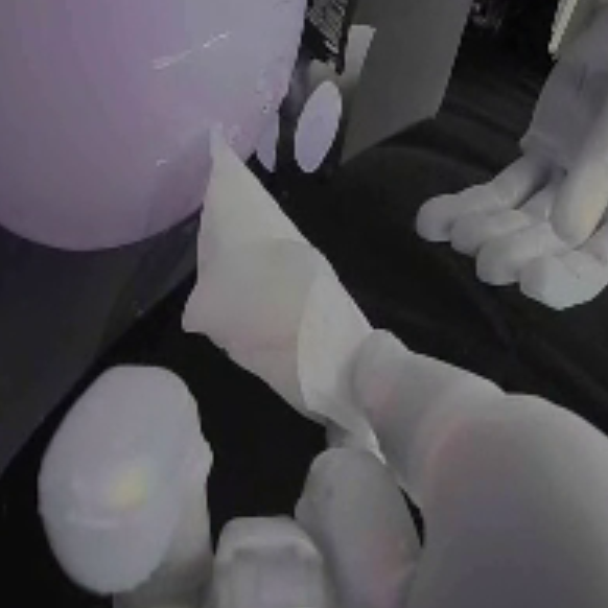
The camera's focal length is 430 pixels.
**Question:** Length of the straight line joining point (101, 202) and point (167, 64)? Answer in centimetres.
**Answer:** 4.8 centimetres.

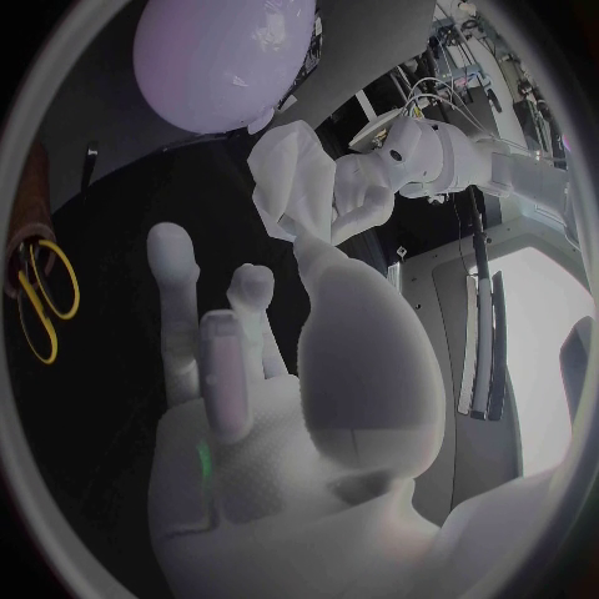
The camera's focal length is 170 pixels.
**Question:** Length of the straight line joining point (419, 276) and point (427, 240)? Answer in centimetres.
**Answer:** 65.5 centimetres.

